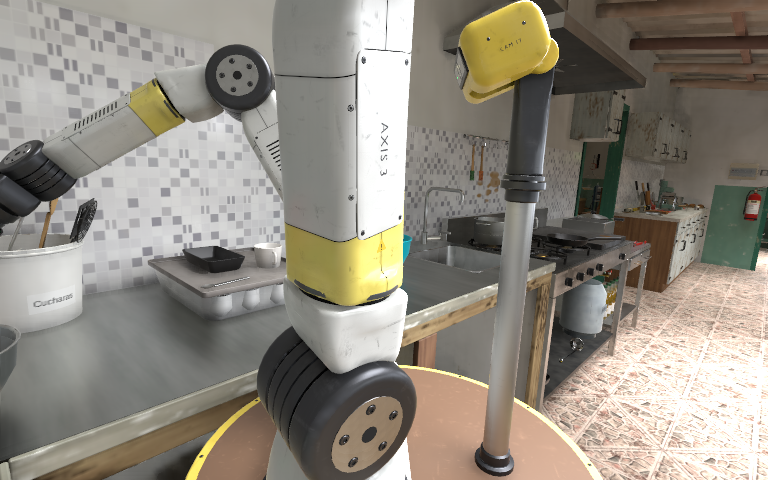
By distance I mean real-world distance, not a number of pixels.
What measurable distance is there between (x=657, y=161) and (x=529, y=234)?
689.2 centimetres

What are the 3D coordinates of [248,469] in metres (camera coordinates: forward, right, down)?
(0.555, -0.186, 0.316)

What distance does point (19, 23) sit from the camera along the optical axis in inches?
37.81

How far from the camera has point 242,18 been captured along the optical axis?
1.340m

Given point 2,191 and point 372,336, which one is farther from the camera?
point 2,191

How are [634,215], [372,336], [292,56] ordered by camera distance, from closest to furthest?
[292,56]
[372,336]
[634,215]

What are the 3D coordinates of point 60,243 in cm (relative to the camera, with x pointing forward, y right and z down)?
(104.1, -83.5, 0.9)

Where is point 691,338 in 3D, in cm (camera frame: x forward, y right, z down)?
(340.1, 259.1, 83.0)

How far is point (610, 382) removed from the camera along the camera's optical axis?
2.616m

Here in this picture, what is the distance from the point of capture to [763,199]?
5.961 metres

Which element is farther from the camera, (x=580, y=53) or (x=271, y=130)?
(x=580, y=53)

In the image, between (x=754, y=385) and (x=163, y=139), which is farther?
(x=754, y=385)

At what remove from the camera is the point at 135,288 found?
121.3cm

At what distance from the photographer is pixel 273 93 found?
64.6 centimetres

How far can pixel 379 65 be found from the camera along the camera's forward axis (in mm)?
263

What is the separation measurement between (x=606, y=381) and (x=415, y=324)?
214.7 centimetres

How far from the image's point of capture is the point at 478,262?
2008 mm

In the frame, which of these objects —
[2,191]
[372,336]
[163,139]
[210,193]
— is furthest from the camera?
[210,193]

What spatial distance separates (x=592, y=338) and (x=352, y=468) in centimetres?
297.4

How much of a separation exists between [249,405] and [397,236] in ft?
1.732

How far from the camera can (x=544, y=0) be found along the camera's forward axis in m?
1.999

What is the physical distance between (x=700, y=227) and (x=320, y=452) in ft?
24.718

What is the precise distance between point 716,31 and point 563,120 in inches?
84.61
